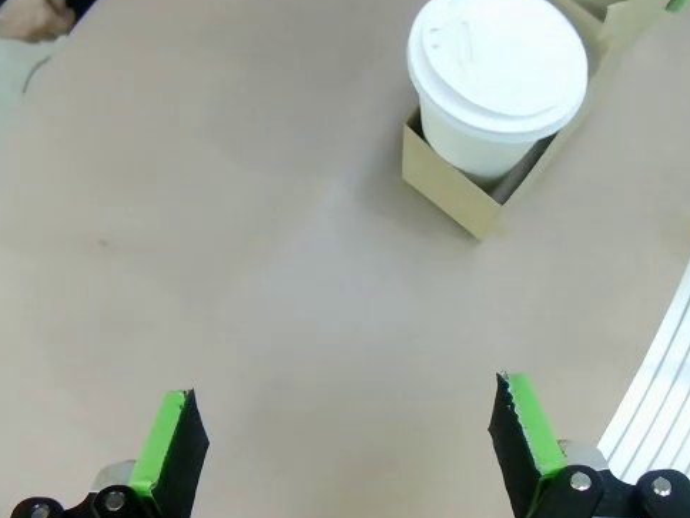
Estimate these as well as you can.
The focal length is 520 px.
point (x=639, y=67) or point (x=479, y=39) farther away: Point (x=639, y=67)
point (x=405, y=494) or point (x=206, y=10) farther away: Point (x=206, y=10)
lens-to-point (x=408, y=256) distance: 401 mm
